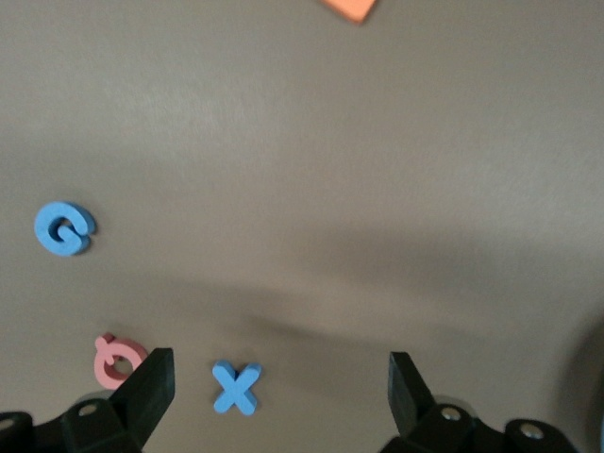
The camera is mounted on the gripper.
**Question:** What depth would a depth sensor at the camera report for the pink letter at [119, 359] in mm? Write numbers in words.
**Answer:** Two hundred thirty-three millimetres.

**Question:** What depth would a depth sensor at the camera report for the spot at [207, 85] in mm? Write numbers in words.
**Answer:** Two hundred ten millimetres.

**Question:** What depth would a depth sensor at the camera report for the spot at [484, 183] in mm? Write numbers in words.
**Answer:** Two hundred thirteen millimetres.

